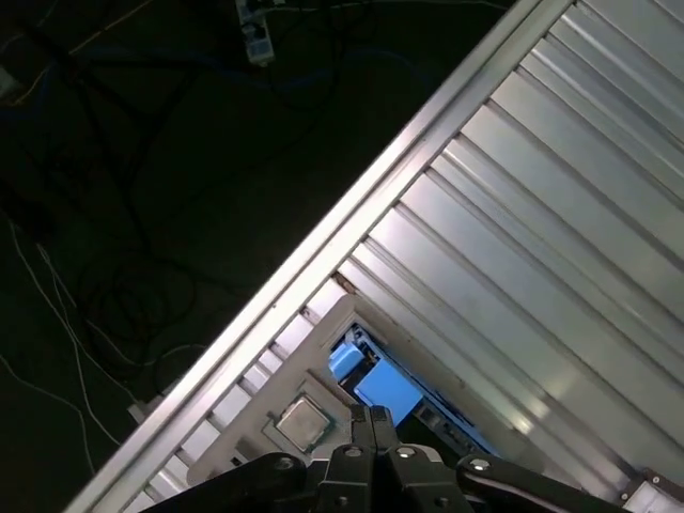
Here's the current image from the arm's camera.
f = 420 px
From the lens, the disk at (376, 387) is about 0.196m away.
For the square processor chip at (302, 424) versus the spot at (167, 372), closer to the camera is the square processor chip at (302, 424).
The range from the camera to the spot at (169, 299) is 1.190m.
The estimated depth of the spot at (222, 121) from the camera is 1.200m.
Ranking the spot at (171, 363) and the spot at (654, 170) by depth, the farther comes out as the spot at (171, 363).
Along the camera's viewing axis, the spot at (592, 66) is 0.362m out.
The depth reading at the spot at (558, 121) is 0.360m.
